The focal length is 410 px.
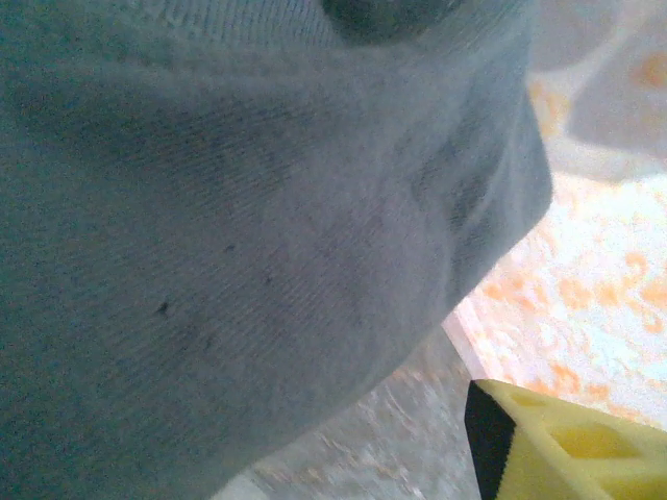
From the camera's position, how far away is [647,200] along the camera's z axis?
109 millimetres

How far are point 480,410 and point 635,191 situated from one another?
0.075 meters

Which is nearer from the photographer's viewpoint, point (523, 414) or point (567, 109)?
point (523, 414)

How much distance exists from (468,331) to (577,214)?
0.255ft

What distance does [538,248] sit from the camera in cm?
13.8

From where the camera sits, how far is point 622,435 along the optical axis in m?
0.066

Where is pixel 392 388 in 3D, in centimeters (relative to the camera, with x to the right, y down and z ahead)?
(2.4, 5.1, 15.1)

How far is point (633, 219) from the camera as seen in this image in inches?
4.51

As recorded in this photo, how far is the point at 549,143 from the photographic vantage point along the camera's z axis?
114mm

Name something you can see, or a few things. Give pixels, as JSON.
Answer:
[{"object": "grey cloth", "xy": [229, 228]}]

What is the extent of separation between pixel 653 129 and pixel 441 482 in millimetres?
148

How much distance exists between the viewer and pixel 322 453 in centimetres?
12.8

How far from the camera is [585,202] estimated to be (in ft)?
0.390

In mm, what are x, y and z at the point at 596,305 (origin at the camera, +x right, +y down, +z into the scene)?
(92, 19, 140)

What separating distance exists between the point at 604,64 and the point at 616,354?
0.345 ft

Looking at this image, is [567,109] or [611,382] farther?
[611,382]

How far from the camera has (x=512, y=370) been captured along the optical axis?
0.186 m

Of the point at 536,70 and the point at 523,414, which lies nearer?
the point at 523,414
